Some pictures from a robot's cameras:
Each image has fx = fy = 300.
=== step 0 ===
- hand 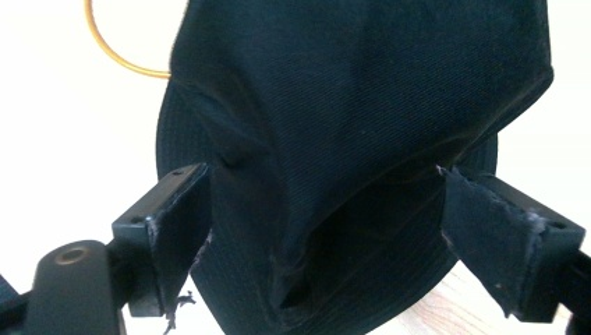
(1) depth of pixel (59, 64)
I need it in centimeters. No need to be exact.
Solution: 25 cm
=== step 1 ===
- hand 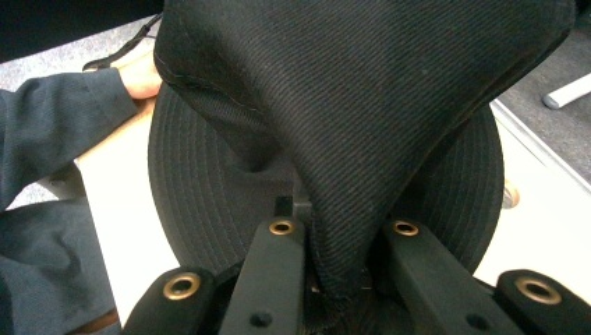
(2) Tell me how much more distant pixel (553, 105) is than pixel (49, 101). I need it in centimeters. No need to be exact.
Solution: 82 cm
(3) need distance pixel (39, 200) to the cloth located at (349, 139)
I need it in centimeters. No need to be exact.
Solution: 73 cm
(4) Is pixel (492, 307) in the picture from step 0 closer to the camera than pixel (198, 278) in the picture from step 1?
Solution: No
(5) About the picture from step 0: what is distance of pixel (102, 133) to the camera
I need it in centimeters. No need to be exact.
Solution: 24 cm
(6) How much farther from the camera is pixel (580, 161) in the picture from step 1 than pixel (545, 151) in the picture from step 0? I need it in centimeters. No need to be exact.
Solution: 89 cm
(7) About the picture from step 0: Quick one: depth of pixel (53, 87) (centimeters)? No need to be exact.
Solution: 25 cm
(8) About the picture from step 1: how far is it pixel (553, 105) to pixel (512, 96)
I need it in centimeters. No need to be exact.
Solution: 16 cm
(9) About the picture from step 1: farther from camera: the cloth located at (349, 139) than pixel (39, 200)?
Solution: No
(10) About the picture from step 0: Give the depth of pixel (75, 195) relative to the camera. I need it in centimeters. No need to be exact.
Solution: 23 cm
